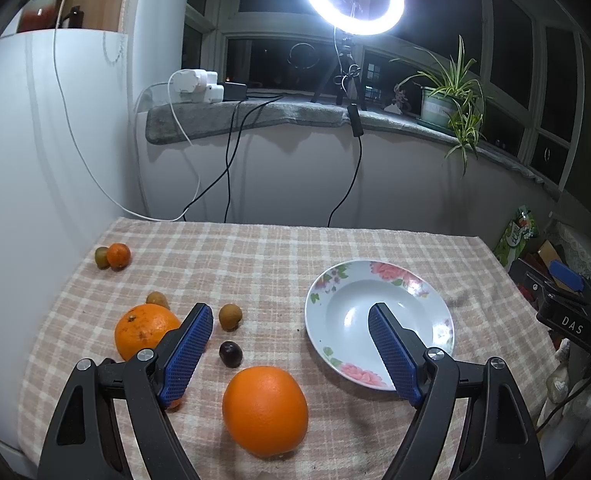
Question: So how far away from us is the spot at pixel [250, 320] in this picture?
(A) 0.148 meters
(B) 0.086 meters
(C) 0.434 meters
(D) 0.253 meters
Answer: (D) 0.253 meters

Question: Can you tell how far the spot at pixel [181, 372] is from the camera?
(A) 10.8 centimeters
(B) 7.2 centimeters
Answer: (B) 7.2 centimeters

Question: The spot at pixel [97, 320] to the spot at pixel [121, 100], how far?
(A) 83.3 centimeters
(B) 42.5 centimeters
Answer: (B) 42.5 centimeters

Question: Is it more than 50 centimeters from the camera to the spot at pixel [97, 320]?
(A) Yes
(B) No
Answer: (B) No

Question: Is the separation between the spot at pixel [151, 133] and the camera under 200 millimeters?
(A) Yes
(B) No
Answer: (B) No

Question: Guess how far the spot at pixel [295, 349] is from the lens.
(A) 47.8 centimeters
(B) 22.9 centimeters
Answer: (B) 22.9 centimeters

